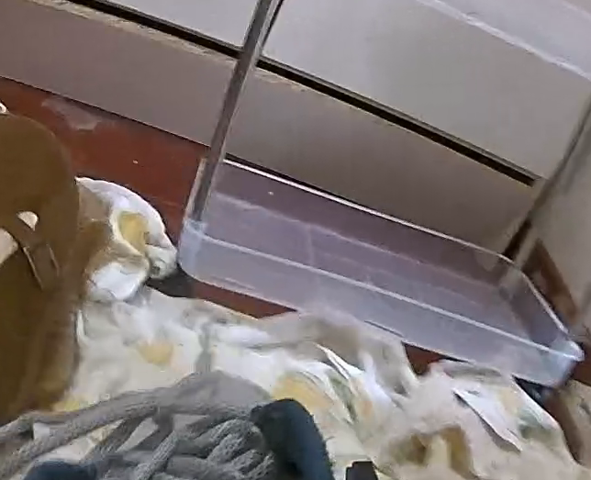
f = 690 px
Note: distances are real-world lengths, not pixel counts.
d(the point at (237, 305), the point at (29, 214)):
0.182 metres
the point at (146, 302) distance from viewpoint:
0.470 metres
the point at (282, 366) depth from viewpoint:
0.463 metres
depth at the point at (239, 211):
0.624 metres
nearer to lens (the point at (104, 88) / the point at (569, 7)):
The point at (569, 7)
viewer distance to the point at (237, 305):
0.516 metres
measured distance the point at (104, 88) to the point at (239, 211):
0.223 metres
